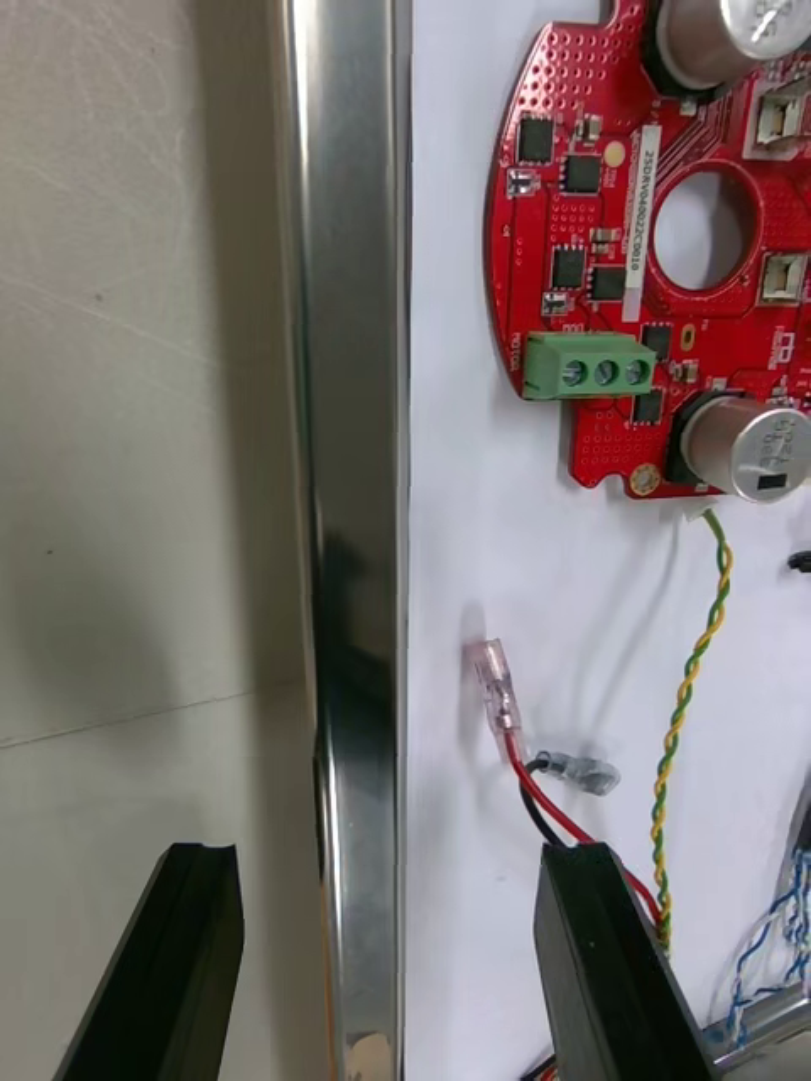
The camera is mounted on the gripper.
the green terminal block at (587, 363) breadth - 1.1 centimetres
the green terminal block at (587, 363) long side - 2.2 centimetres
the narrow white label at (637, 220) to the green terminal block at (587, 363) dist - 2.6 centimetres
